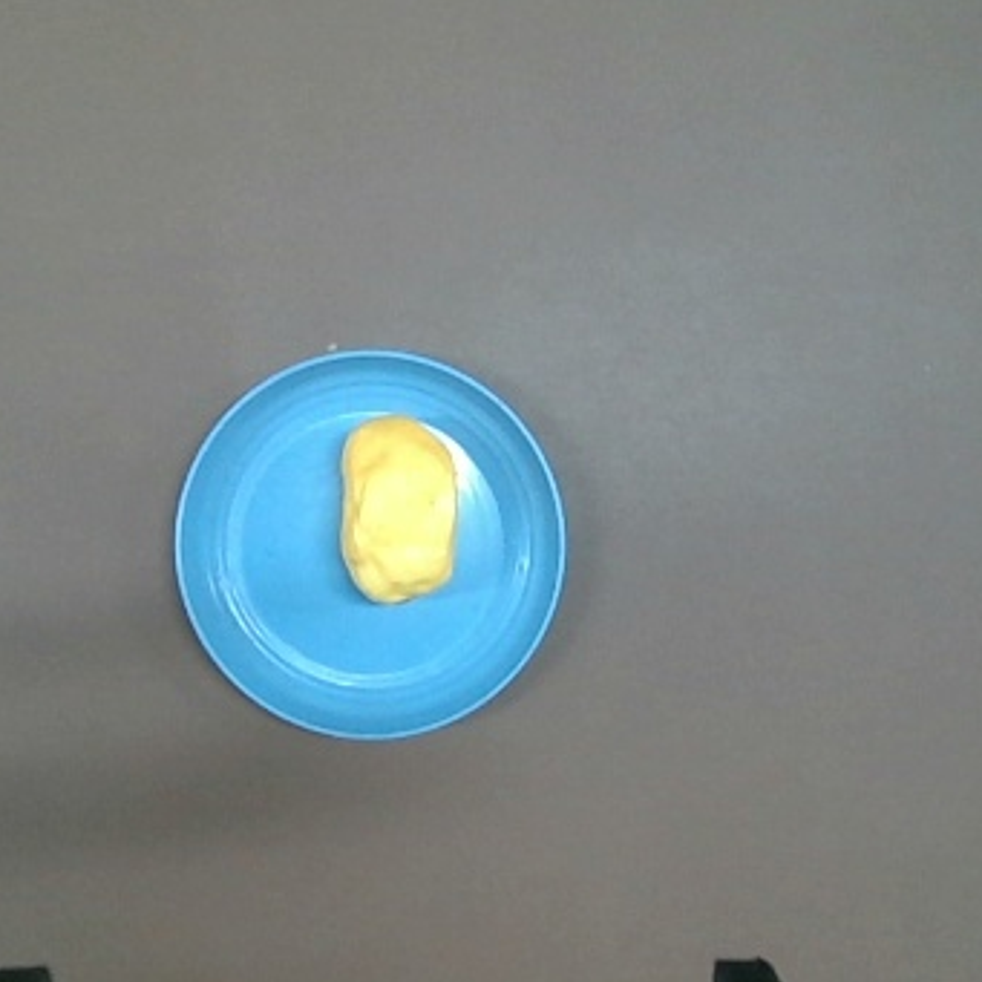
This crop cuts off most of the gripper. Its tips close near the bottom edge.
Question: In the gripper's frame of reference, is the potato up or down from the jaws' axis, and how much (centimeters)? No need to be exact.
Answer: Up 5 cm.

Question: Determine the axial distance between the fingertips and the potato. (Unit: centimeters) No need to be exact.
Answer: 39 cm.

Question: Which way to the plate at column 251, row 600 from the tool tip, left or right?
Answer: Left.

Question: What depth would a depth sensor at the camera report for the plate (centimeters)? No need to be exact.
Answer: 58 cm.

